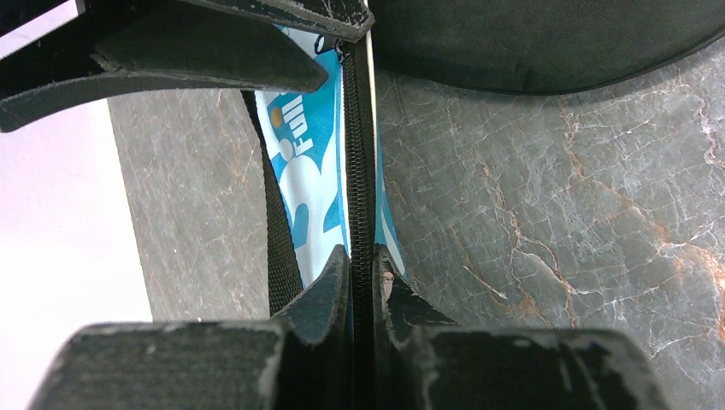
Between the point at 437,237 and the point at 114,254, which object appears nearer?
the point at 437,237

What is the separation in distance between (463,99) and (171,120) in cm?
38.4

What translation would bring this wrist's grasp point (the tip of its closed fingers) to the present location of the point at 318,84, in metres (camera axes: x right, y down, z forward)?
(-0.021, -0.073, 0.017)

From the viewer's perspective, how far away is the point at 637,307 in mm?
193

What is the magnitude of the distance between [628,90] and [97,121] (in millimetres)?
693

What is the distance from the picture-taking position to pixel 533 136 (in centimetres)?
21.3

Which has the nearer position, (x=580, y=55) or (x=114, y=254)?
(x=580, y=55)

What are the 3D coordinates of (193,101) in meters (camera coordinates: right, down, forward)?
(-0.202, -0.121, 0.425)

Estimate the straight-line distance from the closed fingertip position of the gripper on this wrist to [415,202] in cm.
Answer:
12.3

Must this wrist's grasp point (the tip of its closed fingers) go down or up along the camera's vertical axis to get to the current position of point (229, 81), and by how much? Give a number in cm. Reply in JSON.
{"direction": "up", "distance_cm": 6.8}

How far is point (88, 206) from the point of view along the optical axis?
0.56m

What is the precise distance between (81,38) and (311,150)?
99 millimetres

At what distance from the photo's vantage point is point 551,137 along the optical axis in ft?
0.68

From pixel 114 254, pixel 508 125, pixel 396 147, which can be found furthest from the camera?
pixel 114 254

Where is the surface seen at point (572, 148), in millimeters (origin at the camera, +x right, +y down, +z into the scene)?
(112, -32, 202)

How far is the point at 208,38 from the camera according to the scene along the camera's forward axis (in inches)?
5.62

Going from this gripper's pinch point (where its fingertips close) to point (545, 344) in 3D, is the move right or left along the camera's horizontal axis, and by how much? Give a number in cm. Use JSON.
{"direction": "right", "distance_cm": 1.8}

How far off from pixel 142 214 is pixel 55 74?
1.612 feet

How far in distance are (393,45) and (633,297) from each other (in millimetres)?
199

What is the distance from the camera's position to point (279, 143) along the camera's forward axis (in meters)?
0.21

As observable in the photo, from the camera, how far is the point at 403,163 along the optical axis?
0.27 meters

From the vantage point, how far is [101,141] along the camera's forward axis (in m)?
0.58

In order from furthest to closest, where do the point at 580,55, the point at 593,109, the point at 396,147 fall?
the point at 396,147 → the point at 593,109 → the point at 580,55

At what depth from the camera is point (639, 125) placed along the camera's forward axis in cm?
18.3

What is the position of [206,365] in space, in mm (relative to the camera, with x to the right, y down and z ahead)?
(-14, 14, 32)

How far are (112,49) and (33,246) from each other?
0.54m

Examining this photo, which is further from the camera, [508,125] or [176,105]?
[176,105]
